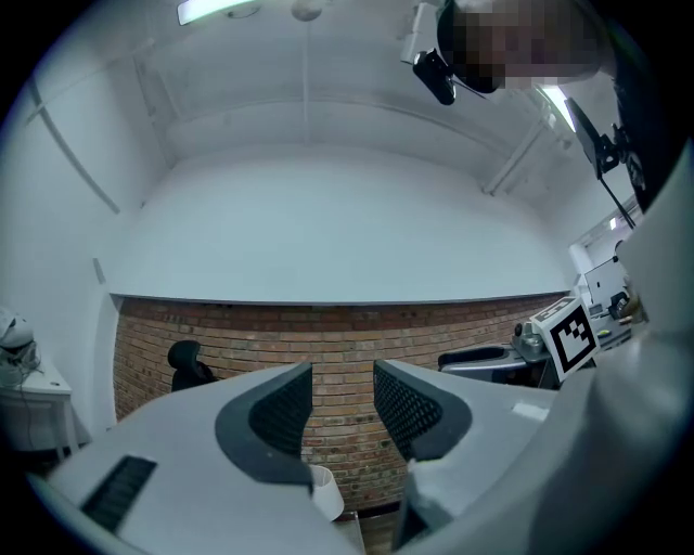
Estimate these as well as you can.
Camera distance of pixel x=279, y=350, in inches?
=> 33.5 inches
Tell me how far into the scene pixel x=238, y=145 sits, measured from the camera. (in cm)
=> 140.3 centimetres
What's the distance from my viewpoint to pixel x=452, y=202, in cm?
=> 134.6 centimetres
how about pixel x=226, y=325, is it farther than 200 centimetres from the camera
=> No
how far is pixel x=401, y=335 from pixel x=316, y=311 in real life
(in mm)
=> 544 millimetres
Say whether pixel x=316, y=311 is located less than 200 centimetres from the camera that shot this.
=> Yes
